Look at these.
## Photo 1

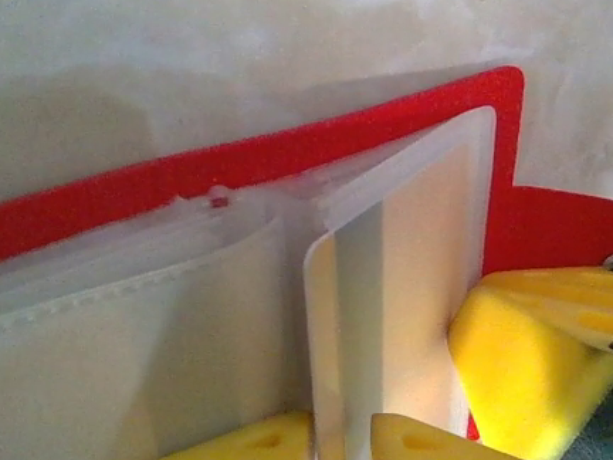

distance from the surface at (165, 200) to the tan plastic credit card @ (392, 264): 4.5cm
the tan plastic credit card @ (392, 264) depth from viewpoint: 10.0cm
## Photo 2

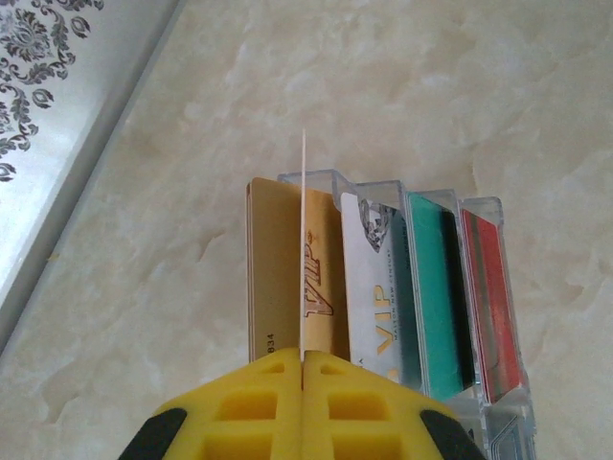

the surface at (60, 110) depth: 28.3cm
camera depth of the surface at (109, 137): 30.5cm
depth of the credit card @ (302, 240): 13.5cm
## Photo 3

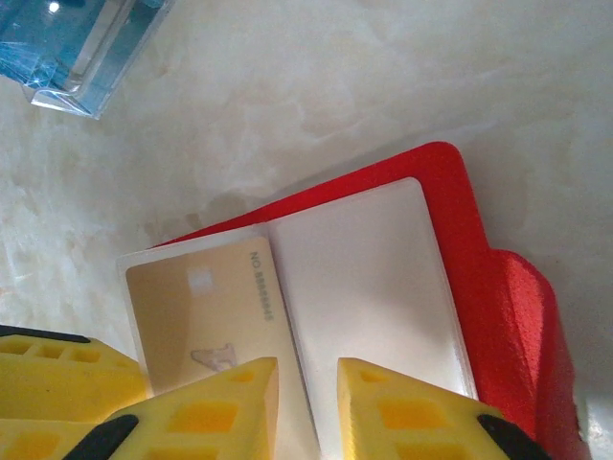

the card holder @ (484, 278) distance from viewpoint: 9.8cm
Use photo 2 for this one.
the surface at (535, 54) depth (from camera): 22.9cm
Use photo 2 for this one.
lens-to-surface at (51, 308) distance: 28.5cm
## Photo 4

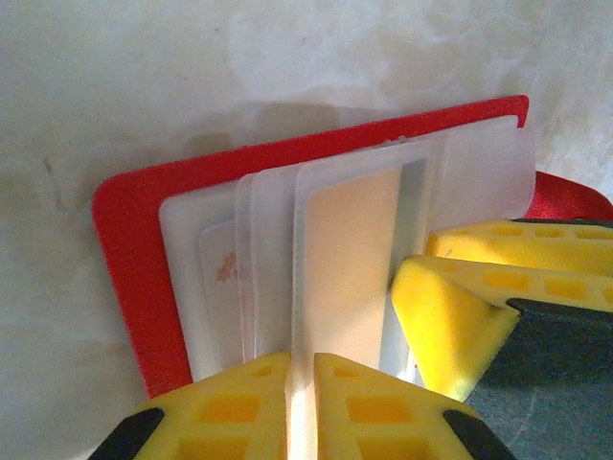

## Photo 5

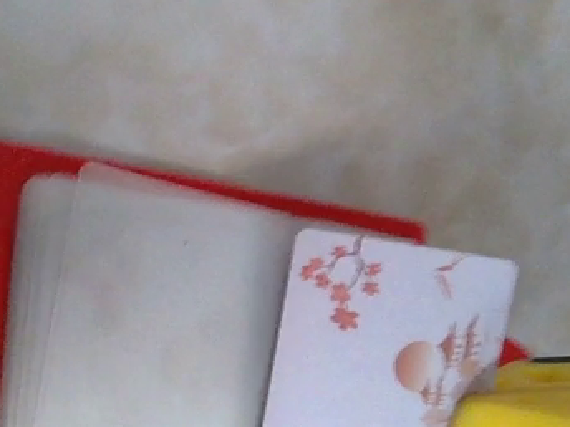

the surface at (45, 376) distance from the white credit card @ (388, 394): 8.2cm
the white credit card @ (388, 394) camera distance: 15.8cm
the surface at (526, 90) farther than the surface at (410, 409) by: 13.6cm
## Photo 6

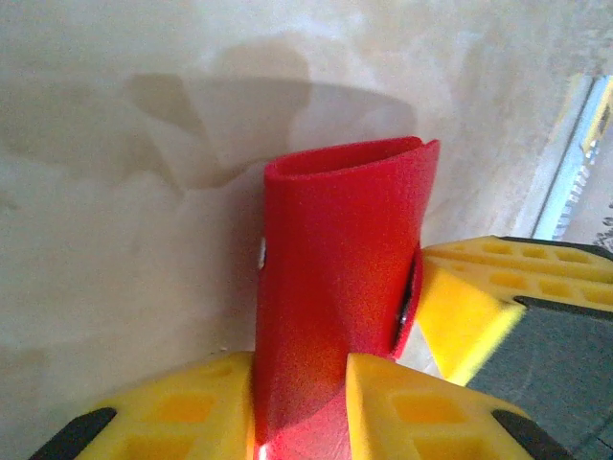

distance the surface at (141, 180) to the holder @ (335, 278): 4.1cm
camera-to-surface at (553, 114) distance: 25.6cm
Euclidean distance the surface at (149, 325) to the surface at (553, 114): 29.2cm
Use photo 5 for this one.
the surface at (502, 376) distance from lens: 17.6cm
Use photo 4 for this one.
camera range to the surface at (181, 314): 7.8cm
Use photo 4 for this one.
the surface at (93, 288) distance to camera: 7.0cm
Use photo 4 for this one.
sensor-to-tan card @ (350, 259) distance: 10.4cm
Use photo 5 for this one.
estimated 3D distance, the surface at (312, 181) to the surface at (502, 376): 7.3cm
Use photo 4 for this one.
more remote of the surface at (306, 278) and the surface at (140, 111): The surface at (306, 278)
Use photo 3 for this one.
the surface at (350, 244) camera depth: 11.9cm
